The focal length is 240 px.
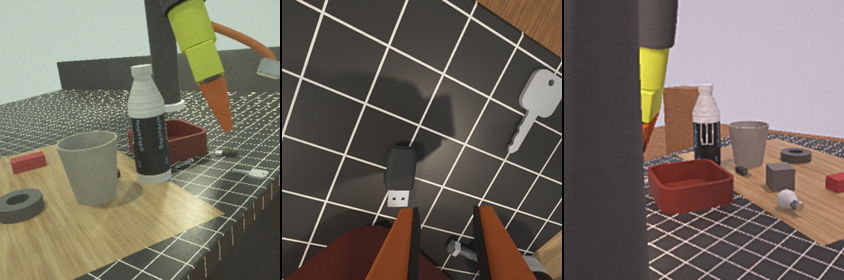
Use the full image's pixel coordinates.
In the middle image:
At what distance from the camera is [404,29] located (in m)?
0.117

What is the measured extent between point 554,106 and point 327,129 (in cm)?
13.3

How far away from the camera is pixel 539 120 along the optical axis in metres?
0.147

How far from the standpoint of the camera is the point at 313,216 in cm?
14.4

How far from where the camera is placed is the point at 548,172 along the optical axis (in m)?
0.163

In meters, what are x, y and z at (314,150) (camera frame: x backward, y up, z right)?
(-0.131, -0.006, -0.057)

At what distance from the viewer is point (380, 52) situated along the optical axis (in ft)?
0.391

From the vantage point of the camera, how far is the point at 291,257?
0.152 m

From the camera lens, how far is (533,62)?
133mm

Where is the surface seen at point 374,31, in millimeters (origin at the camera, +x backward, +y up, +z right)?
(-116, 52, -23)

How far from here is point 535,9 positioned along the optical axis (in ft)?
3.395

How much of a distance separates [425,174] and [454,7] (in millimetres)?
94

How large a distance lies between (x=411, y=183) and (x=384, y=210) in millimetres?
28
